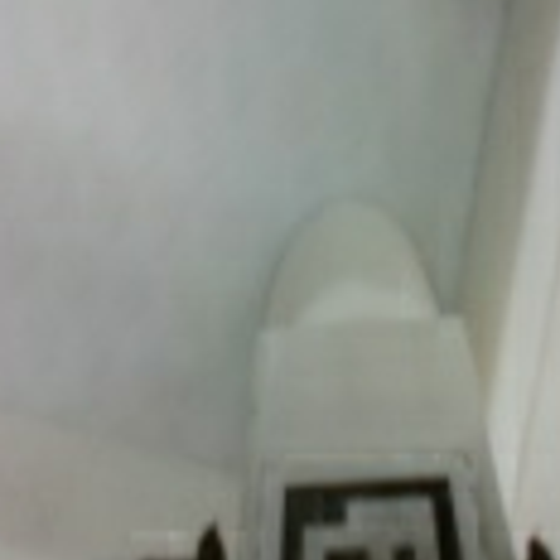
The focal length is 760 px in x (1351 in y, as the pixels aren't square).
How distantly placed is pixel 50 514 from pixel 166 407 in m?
0.023

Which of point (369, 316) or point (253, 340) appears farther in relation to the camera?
point (253, 340)

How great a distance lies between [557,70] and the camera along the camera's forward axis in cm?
10.8

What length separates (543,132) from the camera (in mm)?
110

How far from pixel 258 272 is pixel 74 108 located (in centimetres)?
3.6

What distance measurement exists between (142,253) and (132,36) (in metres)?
0.022

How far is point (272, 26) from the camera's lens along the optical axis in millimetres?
133

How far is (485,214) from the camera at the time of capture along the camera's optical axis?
0.130 metres

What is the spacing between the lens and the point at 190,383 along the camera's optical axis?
0.145 m

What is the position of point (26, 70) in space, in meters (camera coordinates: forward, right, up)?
(0.134, -0.044, 0.021)

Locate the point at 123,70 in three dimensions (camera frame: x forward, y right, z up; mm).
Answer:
(134, -27, 21)

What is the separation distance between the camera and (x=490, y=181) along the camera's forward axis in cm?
12.9

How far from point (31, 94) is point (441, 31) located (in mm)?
72

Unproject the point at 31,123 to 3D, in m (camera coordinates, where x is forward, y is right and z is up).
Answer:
(0.136, -0.043, 0.016)

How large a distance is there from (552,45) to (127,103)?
72mm

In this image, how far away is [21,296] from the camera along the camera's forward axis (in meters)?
0.142

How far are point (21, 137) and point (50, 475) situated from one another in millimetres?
34

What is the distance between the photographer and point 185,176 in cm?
13.8

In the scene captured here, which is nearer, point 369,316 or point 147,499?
point 369,316

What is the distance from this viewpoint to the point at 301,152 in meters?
0.137

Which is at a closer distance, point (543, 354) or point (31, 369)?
point (543, 354)
